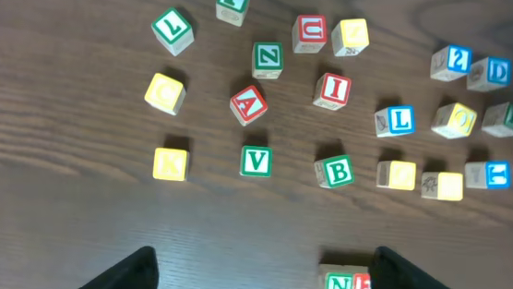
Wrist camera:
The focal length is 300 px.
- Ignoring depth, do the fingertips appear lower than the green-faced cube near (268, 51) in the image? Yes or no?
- yes
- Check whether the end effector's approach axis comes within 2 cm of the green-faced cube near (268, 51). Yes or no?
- no
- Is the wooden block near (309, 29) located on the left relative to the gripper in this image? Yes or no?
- no
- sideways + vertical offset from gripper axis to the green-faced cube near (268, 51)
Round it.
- right: 1 cm and up: 3 cm
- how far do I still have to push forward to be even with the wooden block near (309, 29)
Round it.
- ~28 cm
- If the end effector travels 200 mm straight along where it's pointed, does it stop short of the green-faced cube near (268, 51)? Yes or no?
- yes
